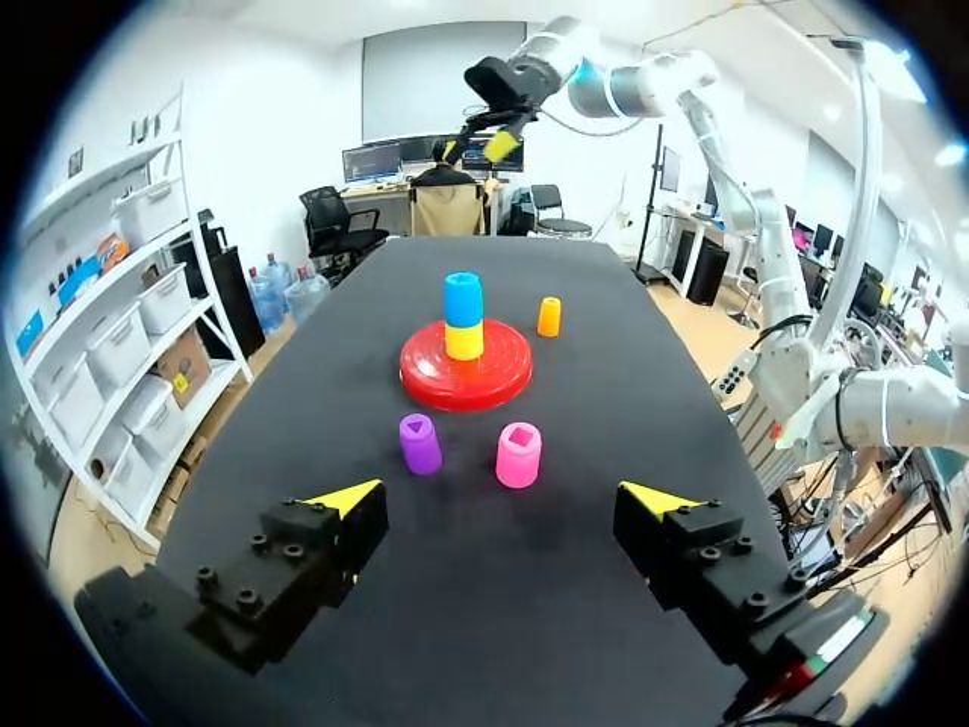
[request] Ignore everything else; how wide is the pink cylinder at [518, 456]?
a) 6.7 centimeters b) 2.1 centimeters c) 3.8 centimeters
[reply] c
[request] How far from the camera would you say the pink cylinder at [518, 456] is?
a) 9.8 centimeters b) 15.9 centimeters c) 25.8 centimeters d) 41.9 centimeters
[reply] c
